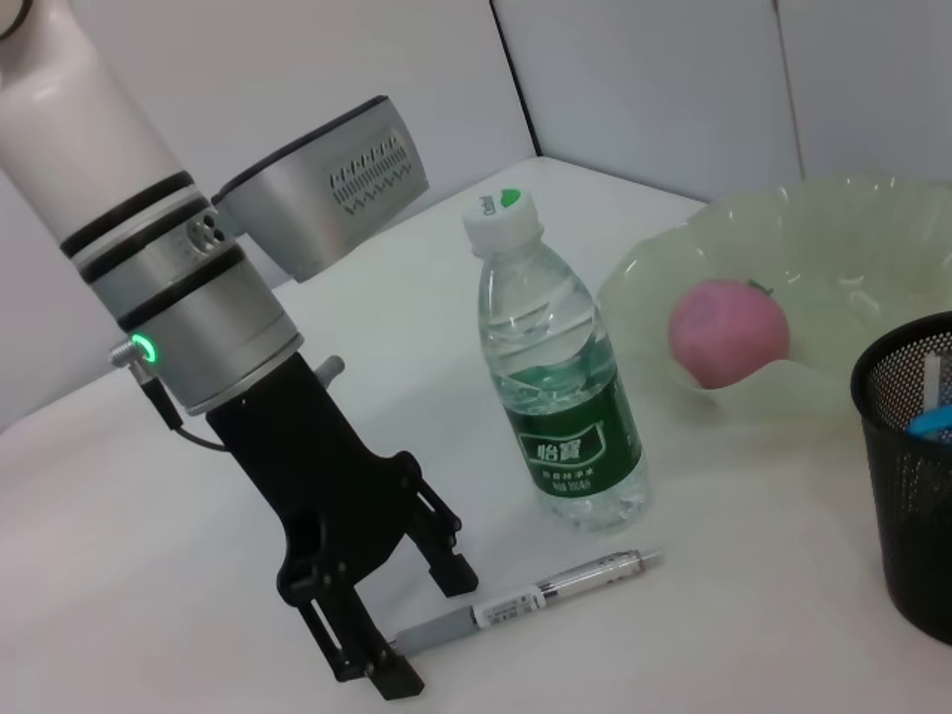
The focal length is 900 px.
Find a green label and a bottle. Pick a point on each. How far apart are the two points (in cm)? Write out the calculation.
Green label: pixel (580, 449), depth ≈ 43.0 cm
Bottle: pixel (546, 348), depth ≈ 40.7 cm
Difference in the image plane ≈ 5.1 cm
Depth difference = 43.0 - 40.7 = 2.3 cm
Straight-line distance = sqrt(difference in the image plane^2 + depth difference^2) = sqrt(5.1^2 + 2.3^2) = 5.6 cm
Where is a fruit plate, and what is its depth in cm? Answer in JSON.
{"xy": [851, 252], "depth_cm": 56.5}
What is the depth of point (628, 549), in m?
0.45
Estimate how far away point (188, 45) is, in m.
0.80
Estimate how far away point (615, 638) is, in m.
0.40
